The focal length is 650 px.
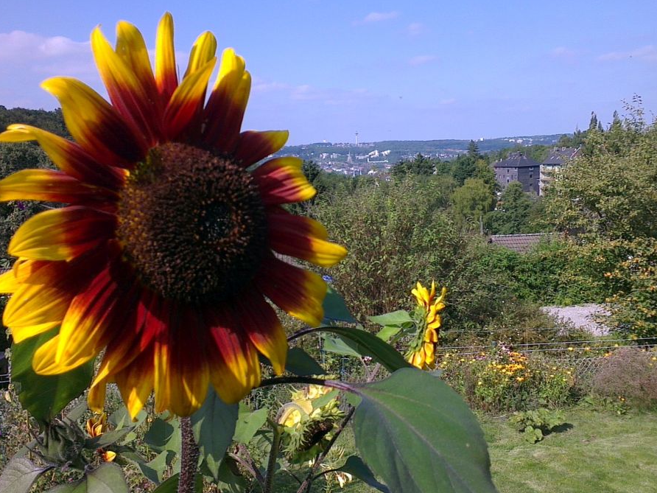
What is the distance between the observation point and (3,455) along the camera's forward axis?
4.84 metres

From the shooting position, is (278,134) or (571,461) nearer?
(278,134)

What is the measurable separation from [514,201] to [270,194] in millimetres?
47824

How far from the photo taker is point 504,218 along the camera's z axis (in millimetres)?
44513

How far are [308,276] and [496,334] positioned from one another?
1183 centimetres

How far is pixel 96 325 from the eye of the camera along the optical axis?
542 mm

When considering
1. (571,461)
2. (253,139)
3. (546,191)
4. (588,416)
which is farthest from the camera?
(546,191)

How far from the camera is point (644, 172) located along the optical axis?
1242 cm

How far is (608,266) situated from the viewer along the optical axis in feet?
42.6

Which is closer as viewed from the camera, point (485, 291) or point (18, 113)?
point (485, 291)

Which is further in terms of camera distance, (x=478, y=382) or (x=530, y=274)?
(x=530, y=274)

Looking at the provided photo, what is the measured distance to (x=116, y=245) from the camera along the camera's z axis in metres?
0.56

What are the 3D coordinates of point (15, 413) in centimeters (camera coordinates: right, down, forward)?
(-189, 101, 395)

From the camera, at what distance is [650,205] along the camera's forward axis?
12.4 metres

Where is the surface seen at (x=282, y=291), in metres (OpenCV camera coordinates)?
(-0.04, 0.04, 0.59)

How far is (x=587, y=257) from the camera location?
12932mm

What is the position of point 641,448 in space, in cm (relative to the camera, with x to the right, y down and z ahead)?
(345, 222, 710)

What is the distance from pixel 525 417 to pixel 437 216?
17.1 feet

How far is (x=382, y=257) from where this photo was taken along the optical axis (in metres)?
11.4

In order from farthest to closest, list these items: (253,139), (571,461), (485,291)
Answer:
(485,291), (571,461), (253,139)

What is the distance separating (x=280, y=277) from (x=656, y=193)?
13.2m

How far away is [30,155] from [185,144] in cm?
2160

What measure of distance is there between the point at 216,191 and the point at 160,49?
0.51 ft
